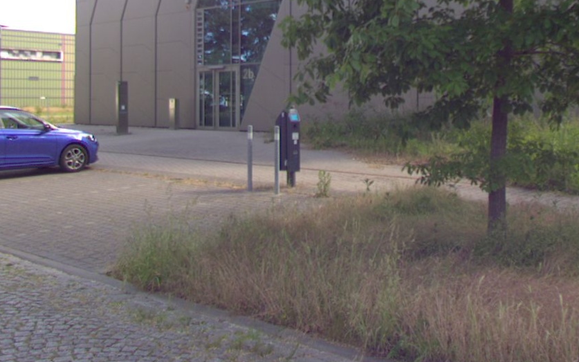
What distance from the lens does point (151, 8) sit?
30.4 meters

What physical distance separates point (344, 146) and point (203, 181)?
6783 mm

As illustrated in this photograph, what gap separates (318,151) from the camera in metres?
18.3

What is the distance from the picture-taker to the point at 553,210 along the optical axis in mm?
8652

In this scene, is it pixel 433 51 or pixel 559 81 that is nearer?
pixel 433 51

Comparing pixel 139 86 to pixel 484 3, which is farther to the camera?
pixel 139 86

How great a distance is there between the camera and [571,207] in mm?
9229

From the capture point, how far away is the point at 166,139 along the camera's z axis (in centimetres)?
2474

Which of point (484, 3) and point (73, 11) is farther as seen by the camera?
point (73, 11)

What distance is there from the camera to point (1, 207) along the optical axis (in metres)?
11.0

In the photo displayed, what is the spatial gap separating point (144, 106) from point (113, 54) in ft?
11.6

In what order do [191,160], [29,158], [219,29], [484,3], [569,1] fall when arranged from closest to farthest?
[569,1], [484,3], [29,158], [191,160], [219,29]

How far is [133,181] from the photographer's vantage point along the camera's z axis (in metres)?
13.7

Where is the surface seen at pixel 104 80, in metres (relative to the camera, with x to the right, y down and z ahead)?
(-8.86, -4.69, 33.13)

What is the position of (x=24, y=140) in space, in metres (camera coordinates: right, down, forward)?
(-5.46, -0.84, 14.41)

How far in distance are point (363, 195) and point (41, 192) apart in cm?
590

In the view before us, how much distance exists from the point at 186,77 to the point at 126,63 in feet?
14.2

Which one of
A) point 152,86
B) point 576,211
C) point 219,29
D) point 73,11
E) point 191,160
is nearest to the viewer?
point 576,211

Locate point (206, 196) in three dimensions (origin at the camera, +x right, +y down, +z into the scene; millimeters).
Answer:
(-1345, 232, 11415)

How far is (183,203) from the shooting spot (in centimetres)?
1081

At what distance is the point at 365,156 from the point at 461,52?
36.8 feet

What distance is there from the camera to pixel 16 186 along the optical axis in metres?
13.5

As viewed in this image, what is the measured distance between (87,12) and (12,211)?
2561 cm
